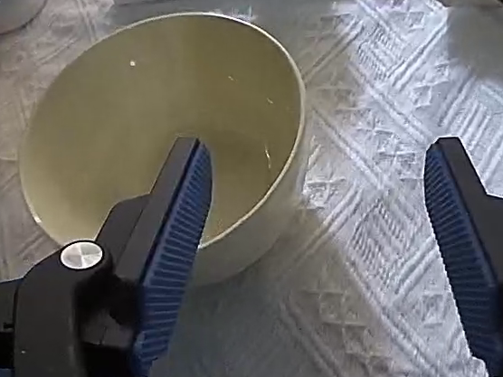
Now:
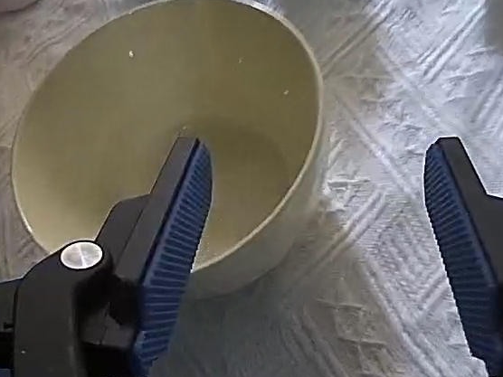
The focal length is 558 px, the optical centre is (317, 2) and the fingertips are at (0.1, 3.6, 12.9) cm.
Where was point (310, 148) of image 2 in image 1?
[291, 152]
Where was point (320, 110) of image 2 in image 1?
[302, 117]
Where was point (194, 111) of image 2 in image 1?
[188, 118]
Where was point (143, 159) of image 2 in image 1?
[141, 162]
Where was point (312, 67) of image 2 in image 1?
[295, 77]
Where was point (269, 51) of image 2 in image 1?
[256, 63]
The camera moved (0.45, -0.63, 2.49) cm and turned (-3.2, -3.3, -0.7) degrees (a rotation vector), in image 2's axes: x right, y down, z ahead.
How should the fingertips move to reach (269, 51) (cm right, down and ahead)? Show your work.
Same point in image 1: (256, 63)
Lens distortion: small
With the camera's turn undone = (256, 63) rotated by (3.2, 3.3, 0.7) degrees = (288, 31)
Disparity in y = 31 - 51 = -20 px
Pixels from centre = 31 - 2 = 29 px
Depth = (focal length * move down - pixels from centre * move ahead) / disparity = (558 * (-0.63) - 29 * 2.49) / (-20) = (-351.54 - 72.21) / (-20) = -423.75 / (-20) = 21.2 cm
Right of the camera = (x - centre x) * depth / focal length = (269 - 317) * 21.2 / 558 = -1.8 cm
Down from the camera = (y - centre y) * depth / focal length = (51 - 2) * 21.2 / 558 = 1.9 cm
From the fingertips = (right, down, depth) - fingertips = (-1.8, 1.9, 21.2) - (0.1, 3.6, 12.9) = (-1.9, -1.7, 8.3) cm
Is that point where the fingertips would close? no
